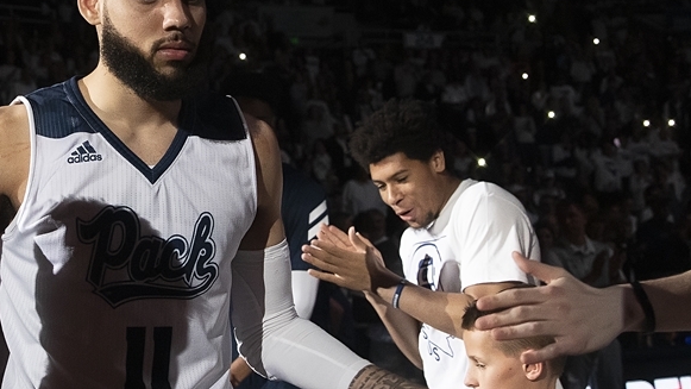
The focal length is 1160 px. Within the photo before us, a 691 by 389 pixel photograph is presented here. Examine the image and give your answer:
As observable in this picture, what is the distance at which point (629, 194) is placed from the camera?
547 inches

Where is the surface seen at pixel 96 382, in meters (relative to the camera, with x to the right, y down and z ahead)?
(-0.51, 0.38, 2.36)

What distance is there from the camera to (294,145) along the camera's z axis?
12.9 metres

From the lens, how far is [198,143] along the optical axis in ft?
8.40

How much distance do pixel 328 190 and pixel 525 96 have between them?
5.60 m

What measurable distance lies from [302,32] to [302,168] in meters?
6.24

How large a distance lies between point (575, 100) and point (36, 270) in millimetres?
14595

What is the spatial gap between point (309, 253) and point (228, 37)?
12.3m

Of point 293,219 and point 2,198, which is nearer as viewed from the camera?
point 2,198

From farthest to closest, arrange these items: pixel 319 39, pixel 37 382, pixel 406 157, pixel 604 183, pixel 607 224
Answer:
pixel 319 39 > pixel 604 183 > pixel 607 224 > pixel 406 157 > pixel 37 382

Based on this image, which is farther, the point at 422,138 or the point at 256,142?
the point at 422,138

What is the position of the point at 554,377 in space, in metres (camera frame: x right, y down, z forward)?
(0.48, 0.42, 2.66)

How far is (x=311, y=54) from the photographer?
16.0m

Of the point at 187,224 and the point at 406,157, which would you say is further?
the point at 406,157

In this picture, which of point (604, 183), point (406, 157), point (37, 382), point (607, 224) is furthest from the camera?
point (604, 183)

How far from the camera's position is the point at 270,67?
13.9m

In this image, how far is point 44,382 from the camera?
237 cm

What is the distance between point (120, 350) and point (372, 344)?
530 centimetres

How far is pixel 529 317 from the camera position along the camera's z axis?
178cm

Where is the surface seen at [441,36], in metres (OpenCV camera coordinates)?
(1.42, -2.32, 17.32)

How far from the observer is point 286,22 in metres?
17.6

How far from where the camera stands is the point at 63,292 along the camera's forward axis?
7.75 feet

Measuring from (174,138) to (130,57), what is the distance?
0.20 metres
